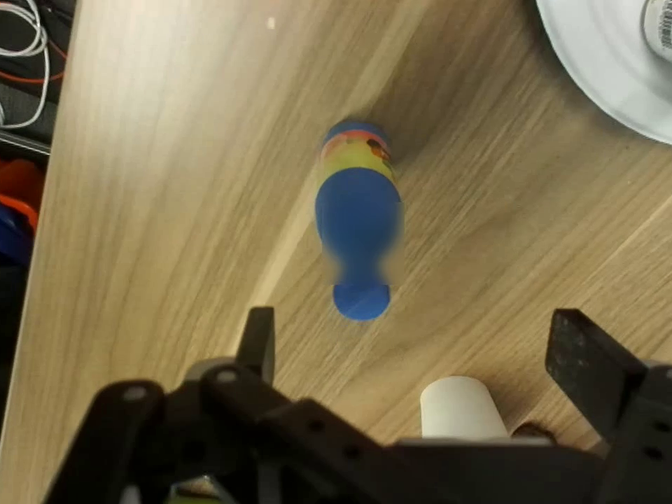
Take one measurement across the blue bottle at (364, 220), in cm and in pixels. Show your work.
Physical size: about 3.2 cm
Edge pixels: (314, 220), (402, 220)
Size in pixels = 402 - 314 = 88 px
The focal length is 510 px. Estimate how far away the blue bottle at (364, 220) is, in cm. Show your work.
Depth = focal length * physical size / size in pixels = 510 * 3.2 / 88 = 18.5 cm
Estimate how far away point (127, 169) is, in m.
0.254
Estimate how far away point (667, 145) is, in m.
0.237
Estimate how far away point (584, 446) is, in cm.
37.2
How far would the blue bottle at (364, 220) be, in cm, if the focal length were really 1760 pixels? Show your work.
Depth = focal length * physical size / size in pixels = 1760 * 3.2 / 88 = 64.0 cm
